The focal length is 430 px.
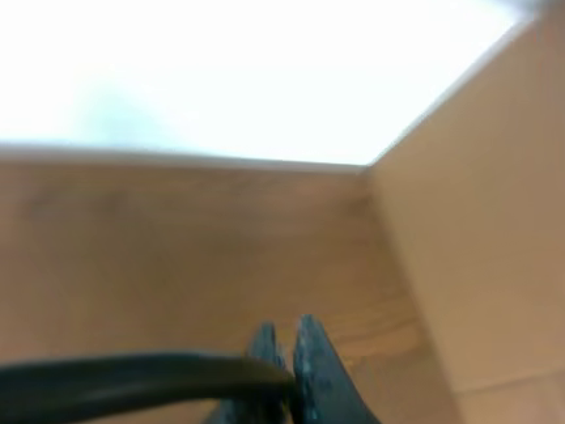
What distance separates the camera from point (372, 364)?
1.898 ft

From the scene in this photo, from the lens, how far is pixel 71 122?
0.536 metres

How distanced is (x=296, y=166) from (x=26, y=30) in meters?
0.394

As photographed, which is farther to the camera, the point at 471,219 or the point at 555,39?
the point at 471,219

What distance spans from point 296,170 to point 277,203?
0.241 ft

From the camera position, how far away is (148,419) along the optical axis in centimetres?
43.2

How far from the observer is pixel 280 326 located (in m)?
0.543

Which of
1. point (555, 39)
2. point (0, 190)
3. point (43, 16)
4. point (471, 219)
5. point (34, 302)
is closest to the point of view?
point (43, 16)

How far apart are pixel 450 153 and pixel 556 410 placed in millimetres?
374

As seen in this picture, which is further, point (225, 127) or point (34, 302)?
point (225, 127)

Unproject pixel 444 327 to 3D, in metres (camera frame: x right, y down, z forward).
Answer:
(0.253, 0.182, 0.665)

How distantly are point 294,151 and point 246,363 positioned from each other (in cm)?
65.4

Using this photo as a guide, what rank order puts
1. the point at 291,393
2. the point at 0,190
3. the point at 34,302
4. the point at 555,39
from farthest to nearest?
the point at 555,39
the point at 0,190
the point at 34,302
the point at 291,393

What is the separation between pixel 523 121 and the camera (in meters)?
0.567

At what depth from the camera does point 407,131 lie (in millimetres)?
734

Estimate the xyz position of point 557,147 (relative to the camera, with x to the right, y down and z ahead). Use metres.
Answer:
(0.345, -0.081, 0.530)

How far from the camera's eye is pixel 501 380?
589 millimetres

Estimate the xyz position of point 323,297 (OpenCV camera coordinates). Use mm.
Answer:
(57, 119, 591)

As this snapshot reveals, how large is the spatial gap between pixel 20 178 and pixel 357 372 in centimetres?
47.9

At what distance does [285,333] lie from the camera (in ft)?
1.776

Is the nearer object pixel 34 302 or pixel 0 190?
pixel 34 302

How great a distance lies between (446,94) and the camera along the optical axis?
26.08 inches

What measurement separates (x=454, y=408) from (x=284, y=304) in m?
0.298
